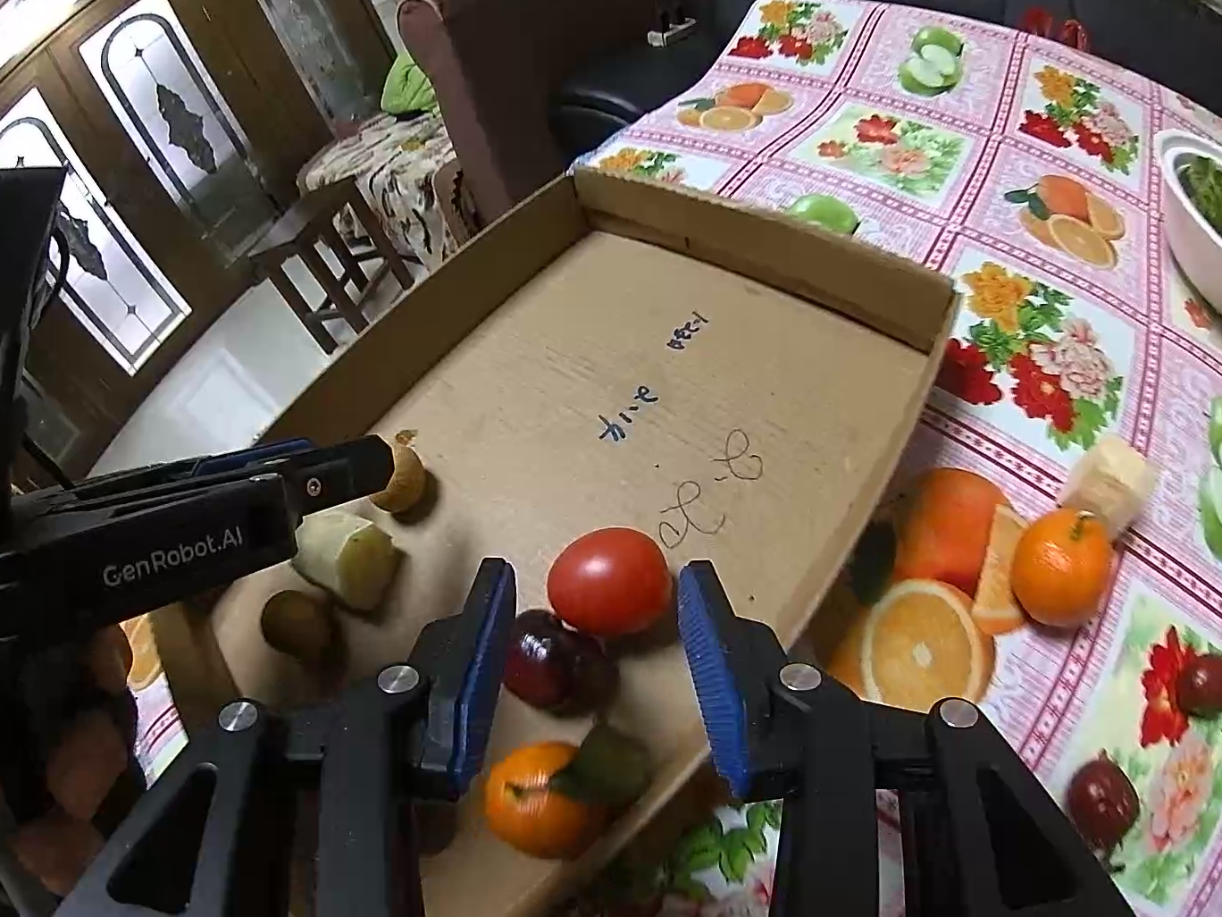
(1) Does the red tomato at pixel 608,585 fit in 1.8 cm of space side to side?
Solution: no
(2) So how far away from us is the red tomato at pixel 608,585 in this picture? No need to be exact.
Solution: roughly 15 cm
